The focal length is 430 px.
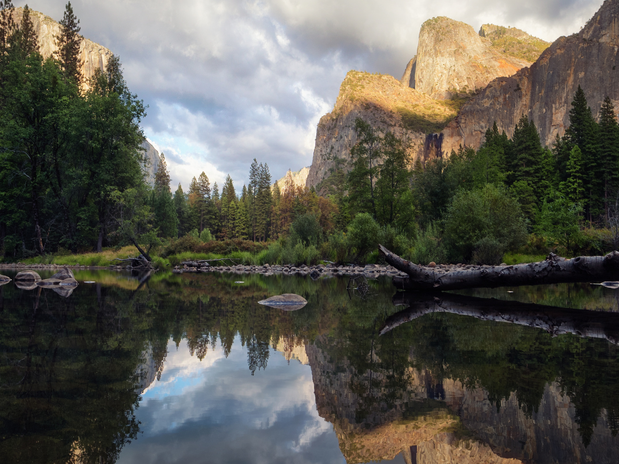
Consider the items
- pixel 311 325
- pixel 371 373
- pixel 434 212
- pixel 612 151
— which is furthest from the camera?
pixel 612 151

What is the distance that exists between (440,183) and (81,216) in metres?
27.4

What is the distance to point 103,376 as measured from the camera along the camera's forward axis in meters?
3.27

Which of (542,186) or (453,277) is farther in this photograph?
(542,186)

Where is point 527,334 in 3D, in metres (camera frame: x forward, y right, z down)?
(5.86, 2.69, 1.33)

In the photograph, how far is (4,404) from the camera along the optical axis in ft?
8.08

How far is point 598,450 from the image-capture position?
2.38 metres

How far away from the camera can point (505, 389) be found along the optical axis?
3.39m

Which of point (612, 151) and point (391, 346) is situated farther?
point (612, 151)

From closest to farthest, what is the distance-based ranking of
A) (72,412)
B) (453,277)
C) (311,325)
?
(72,412) < (311,325) < (453,277)

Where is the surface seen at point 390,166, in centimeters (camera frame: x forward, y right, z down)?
(3153, 522, -443)

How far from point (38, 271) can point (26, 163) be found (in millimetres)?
10725

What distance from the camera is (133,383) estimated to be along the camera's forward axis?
10.5ft

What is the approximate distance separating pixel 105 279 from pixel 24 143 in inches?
654

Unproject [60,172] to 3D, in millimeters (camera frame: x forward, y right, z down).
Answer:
(27034, -17072, -4100)

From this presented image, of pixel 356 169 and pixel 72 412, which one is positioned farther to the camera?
pixel 356 169

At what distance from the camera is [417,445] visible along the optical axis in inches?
94.4

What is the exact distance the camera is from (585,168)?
50889 mm

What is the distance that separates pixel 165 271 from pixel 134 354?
67.1 ft

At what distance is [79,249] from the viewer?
91.8ft

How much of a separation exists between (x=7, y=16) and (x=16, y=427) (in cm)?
4292

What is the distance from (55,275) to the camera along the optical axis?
15.3 metres

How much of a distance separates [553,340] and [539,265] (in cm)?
478
